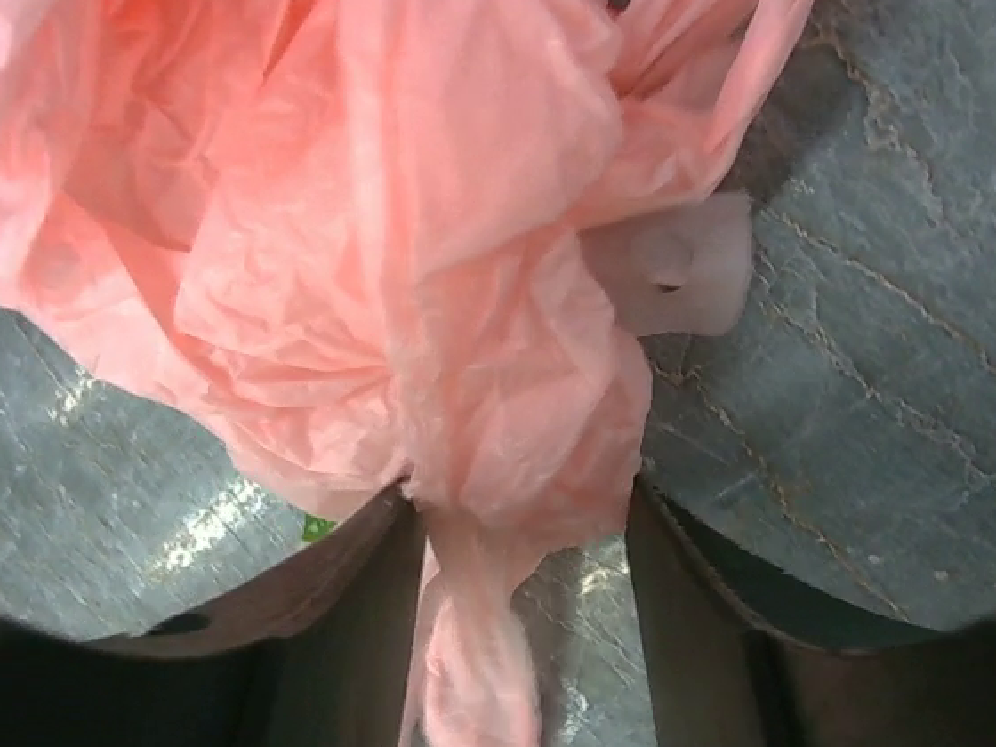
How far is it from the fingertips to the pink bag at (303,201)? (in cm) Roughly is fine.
7

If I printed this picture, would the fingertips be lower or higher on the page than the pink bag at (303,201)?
lower

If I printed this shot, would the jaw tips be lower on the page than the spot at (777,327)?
yes

